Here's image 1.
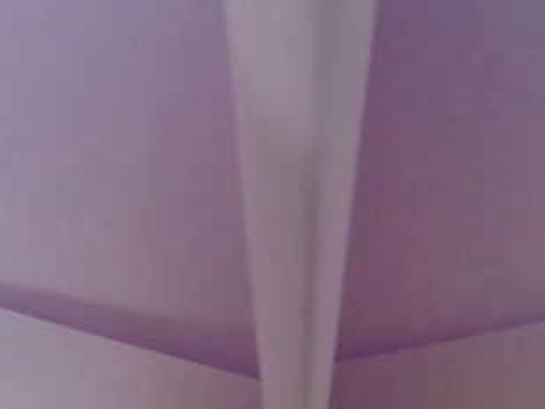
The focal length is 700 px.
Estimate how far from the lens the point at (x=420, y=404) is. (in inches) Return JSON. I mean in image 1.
{"estimate_in": 4.0}
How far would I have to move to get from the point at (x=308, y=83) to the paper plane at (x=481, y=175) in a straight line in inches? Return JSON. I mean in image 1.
{"estimate_in": 1.0}
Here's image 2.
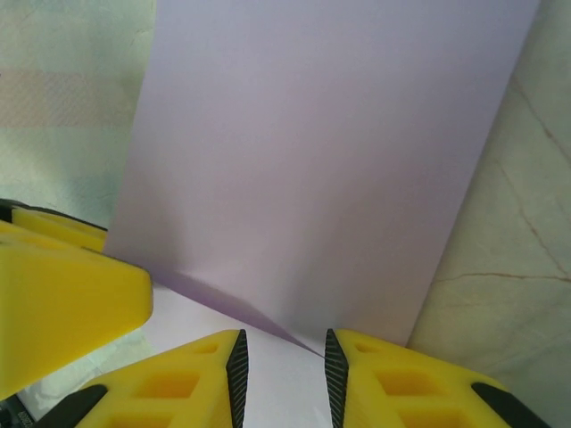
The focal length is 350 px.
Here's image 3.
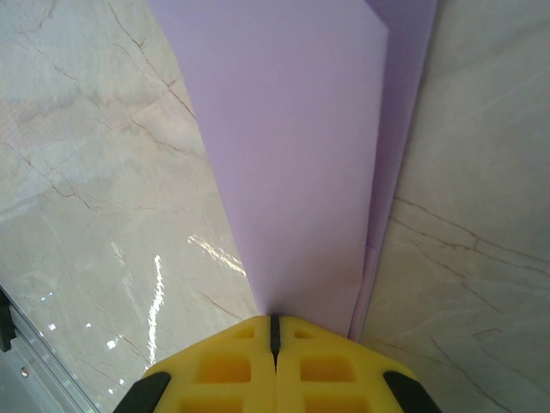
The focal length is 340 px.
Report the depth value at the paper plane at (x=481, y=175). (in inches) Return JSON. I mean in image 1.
{"estimate_in": 3.7}
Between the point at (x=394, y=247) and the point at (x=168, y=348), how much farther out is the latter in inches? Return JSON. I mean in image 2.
{"estimate_in": 2.8}
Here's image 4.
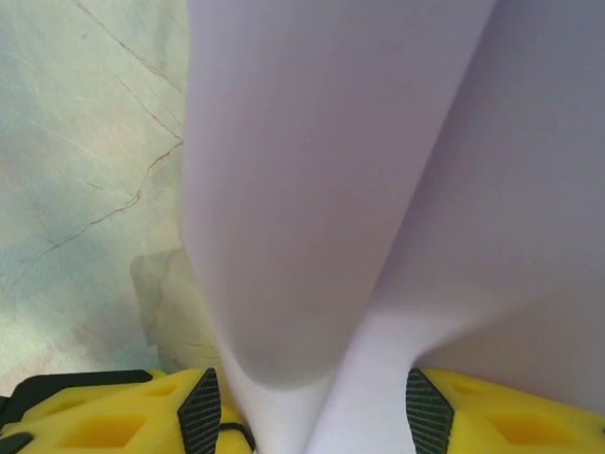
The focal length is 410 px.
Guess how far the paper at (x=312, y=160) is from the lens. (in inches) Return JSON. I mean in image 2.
{"estimate_in": 3.3}
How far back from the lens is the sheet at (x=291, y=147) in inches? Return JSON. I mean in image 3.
{"estimate_in": 2.8}
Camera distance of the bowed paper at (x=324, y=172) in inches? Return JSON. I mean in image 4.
{"estimate_in": 3.1}
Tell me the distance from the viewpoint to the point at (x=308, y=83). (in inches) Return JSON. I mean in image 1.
{"estimate_in": 3.8}
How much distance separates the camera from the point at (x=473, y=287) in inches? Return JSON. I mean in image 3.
{"estimate_in": 2.4}
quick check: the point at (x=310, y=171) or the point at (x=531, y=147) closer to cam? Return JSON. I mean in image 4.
{"estimate": "point at (x=531, y=147)"}
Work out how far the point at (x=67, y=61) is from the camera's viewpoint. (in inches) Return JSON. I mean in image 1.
{"estimate_in": 4.0}
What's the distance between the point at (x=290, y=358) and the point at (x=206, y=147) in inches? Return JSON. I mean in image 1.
{"estimate_in": 1.3}
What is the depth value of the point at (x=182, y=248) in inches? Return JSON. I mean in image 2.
{"estimate_in": 4.6}
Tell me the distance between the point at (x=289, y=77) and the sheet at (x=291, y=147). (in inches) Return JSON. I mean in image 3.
{"estimate_in": 0.6}
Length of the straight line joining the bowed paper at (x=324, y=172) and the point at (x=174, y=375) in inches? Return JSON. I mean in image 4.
{"estimate_in": 2.1}
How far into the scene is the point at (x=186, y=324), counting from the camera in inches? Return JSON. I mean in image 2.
{"estimate_in": 5.3}
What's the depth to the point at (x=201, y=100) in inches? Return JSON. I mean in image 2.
{"estimate_in": 4.1}
